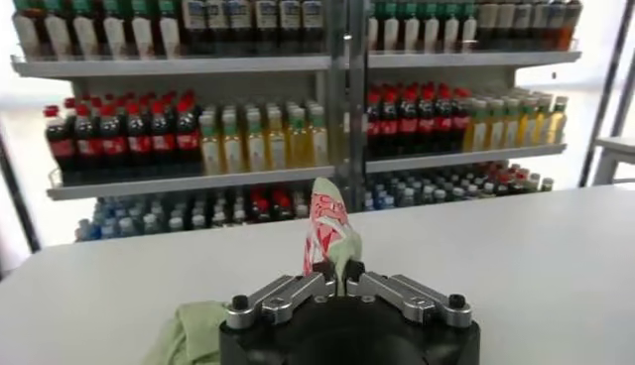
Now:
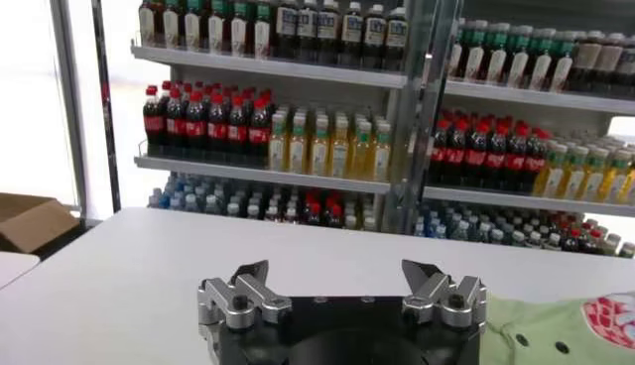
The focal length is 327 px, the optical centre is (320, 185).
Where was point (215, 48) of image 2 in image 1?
[119, 53]
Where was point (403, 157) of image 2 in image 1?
[340, 137]
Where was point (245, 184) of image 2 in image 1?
[185, 195]
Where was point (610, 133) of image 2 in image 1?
[517, 84]
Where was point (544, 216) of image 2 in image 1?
[476, 169]
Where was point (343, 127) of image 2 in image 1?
[276, 117]
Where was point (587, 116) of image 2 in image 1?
[497, 71]
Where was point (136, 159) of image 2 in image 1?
[49, 191]
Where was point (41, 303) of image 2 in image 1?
out of view
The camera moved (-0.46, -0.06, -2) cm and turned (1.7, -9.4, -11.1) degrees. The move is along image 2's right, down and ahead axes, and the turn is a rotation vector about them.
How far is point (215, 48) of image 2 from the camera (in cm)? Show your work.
Match in image 1: (119, 53)
Lens distortion: small
With the camera's turn undone = (119, 53) rotated by (-1.7, 9.4, 11.1) degrees = (213, 45)
Parallax in y = 45 - 48 = -3 px, too small to triangulate
Depth ≈ 104.9 cm
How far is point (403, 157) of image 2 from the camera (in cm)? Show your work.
Match in image 1: (340, 137)
Lens distortion: small
With the camera's turn undone = (340, 137) rotated by (-1.7, 9.4, 11.1) degrees = (403, 156)
Parallax in y = 156 - 157 = -1 px, too small to triangulate
Depth ≈ 106.2 cm
